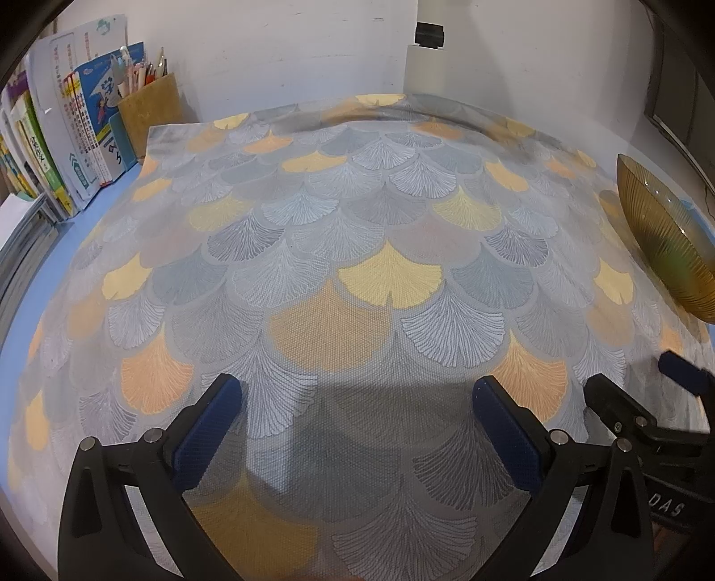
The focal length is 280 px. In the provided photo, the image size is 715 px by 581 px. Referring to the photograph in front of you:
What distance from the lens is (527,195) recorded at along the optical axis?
0.678 ft

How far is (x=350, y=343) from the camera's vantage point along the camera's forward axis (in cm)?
12.4

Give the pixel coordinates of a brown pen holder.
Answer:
(149,107)

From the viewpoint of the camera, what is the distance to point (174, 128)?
258 mm

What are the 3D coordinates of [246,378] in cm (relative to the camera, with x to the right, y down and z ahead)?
(-4.8, 3.6, 11.2)

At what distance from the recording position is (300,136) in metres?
0.260

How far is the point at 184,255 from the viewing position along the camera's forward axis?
0.520ft

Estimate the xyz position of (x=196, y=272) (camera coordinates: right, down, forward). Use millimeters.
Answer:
(-97, -16, 150)

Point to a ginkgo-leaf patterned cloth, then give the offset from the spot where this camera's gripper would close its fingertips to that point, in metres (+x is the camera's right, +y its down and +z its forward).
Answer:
(357, 268), offset (0.002, -0.051, 0.020)

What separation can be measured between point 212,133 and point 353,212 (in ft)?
0.837

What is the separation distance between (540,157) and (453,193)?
0.695 feet

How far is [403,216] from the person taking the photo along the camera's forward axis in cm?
17.8

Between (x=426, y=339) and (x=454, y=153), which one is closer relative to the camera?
(x=426, y=339)

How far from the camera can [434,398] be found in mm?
108

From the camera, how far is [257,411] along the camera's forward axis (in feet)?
0.340

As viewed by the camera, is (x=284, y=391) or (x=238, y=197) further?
(x=238, y=197)

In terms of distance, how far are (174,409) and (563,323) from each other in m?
0.212

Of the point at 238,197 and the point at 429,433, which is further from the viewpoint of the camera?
the point at 238,197

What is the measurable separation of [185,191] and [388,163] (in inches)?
7.44
